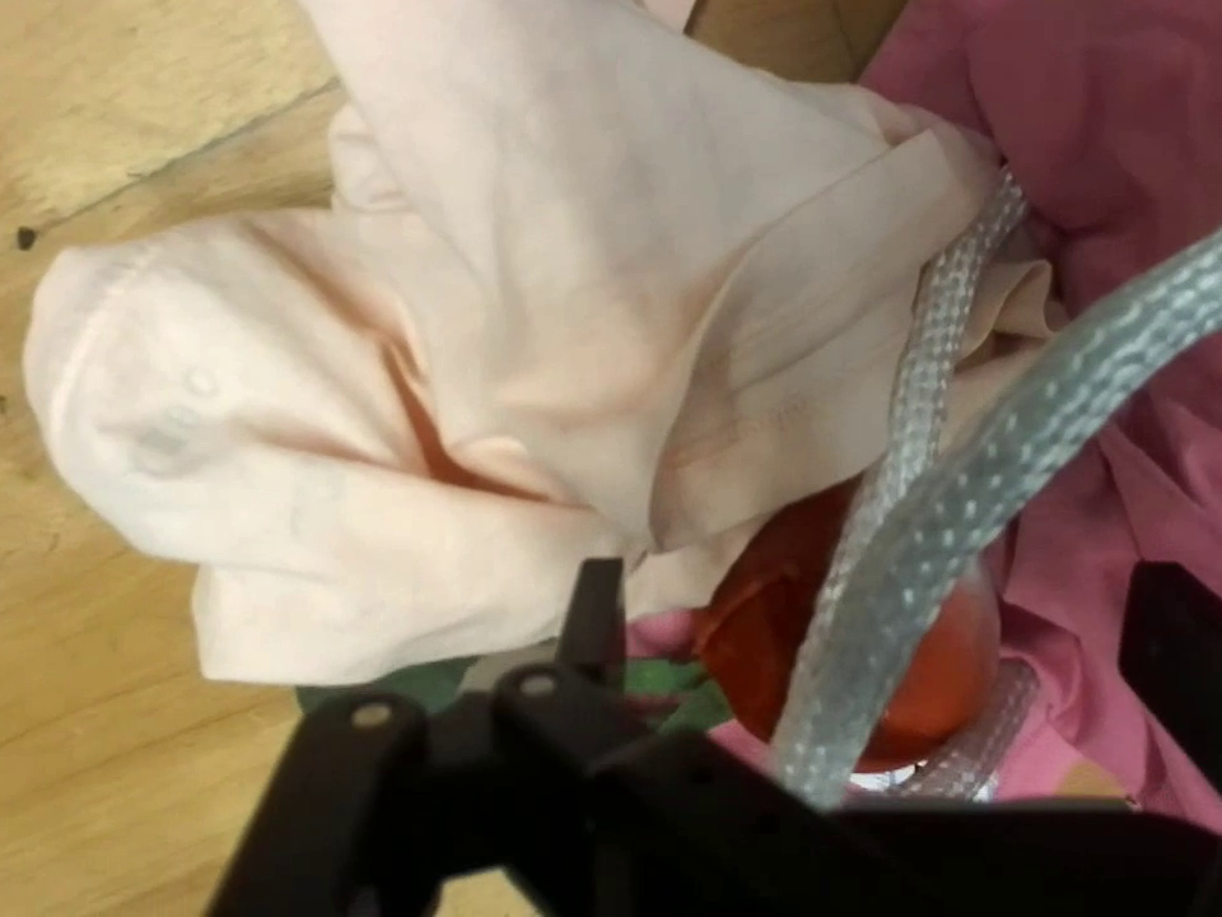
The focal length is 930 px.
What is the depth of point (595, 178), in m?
0.166
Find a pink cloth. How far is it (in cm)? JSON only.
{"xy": [1147, 103], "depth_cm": 19.4}
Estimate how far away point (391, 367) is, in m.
0.206
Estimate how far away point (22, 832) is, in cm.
30.8
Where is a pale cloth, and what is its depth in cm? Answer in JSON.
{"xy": [457, 383], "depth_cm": 19.3}
